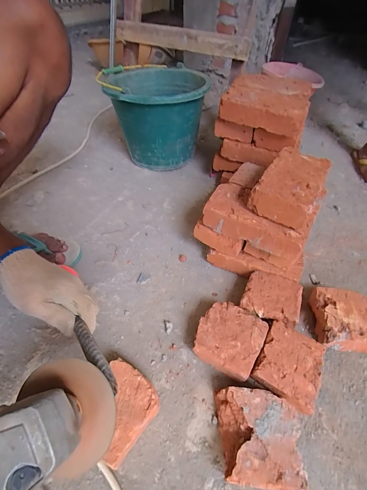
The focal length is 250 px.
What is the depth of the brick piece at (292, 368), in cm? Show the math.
Edges: (306, 335), (280, 397)
True span ≈ 10.9 cm
Apparent span = √((306 − 280)² + (397 − 335)²) = 67 px
Distance from the camera = focal length × true span / apparent span = 250 × 10.9 / 67 = 40.7 cm
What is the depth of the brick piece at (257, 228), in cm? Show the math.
Edges: (207, 201), (305, 241)
True span ≈ 21.2 cm
Apparent span = √((305 − 207)² + (241 − 201)²) = 106 px
Distance from the camera = focal length × true span / apparent span = 250 × 21.2 / 106 = 50.0 cm
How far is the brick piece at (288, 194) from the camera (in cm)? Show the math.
Edges: (303, 154), (275, 222)
True span ≈ 14.2 cm
Apparent span = √((303 − 275)² + (222 − 154)²) = 74 px
Distance from the camera = focal length × true span / apparent span = 250 × 14.2 / 74 = 48.0 cm
